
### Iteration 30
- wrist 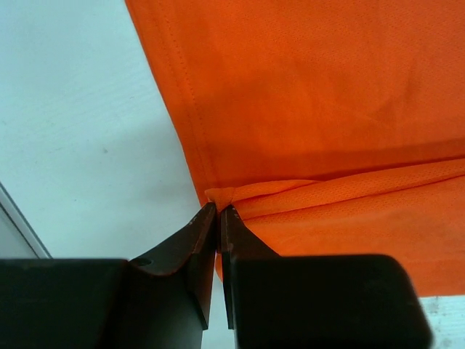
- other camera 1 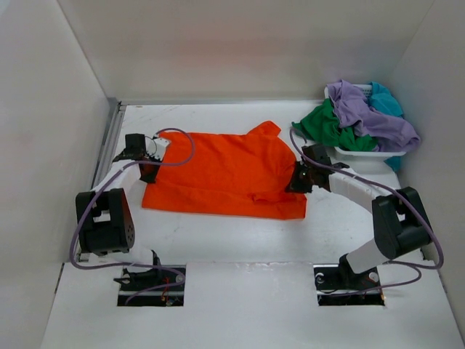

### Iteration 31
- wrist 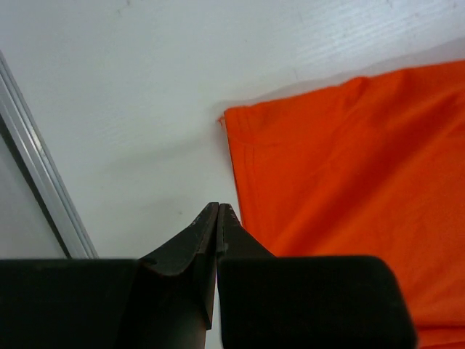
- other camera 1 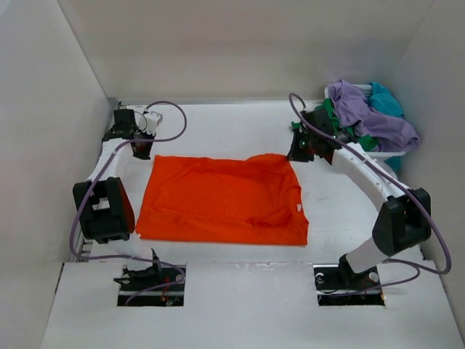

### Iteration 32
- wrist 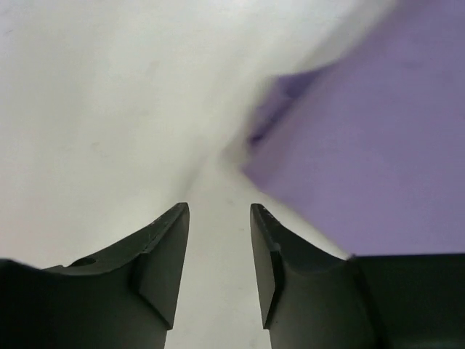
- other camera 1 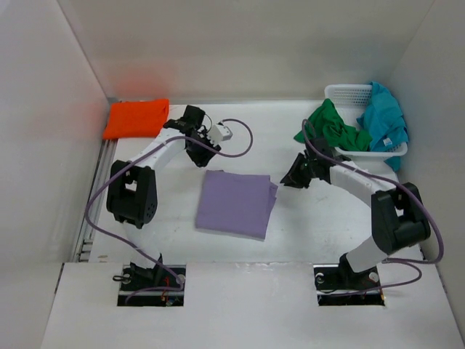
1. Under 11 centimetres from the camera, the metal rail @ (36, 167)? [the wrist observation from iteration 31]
No.
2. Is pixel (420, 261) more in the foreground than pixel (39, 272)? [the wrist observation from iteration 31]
No.
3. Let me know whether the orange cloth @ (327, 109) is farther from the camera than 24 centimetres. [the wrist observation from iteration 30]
No.
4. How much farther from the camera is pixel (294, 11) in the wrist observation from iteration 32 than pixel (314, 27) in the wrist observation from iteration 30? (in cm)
2.7
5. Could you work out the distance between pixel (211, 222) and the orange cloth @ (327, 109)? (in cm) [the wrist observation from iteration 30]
9.5
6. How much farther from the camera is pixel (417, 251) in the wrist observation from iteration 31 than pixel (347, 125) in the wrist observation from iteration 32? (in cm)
3.8
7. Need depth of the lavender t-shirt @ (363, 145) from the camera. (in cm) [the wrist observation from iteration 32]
20.2
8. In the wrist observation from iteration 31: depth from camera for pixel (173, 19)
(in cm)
21.4
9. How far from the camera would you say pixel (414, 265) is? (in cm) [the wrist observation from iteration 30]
18.3
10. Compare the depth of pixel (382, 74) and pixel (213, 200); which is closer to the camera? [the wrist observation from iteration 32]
pixel (382, 74)
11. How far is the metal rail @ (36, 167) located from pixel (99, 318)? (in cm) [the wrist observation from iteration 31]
29.4
